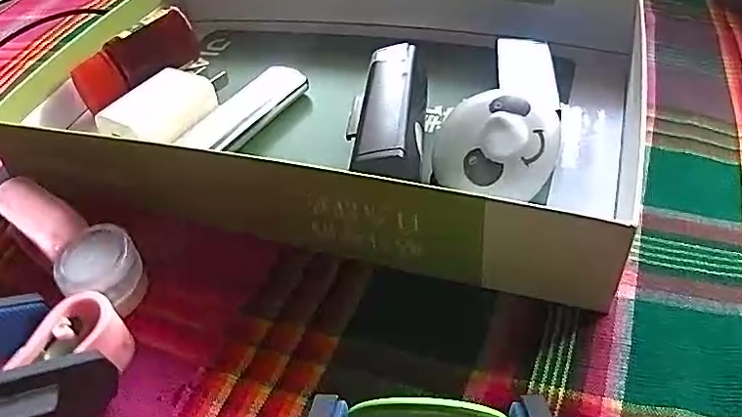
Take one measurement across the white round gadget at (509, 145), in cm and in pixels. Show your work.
Actual span ≈ 3.9 cm
Edge pixels: (438, 129), (558, 157)
Span in pixels = √((558 − 438)² + (157 − 129)²) = 123 px
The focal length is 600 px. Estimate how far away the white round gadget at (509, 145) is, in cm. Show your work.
Depth = focal length × actual span / span in pixels = 600 × 3.9 / 123 = 19.0 cm
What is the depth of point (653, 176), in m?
0.201
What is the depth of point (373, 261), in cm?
17.6
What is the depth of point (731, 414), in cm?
13.7
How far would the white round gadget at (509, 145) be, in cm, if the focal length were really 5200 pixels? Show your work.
Depth = focal length × actual span / span in pixels = 5200 × 3.9 / 123 = 164.9 cm
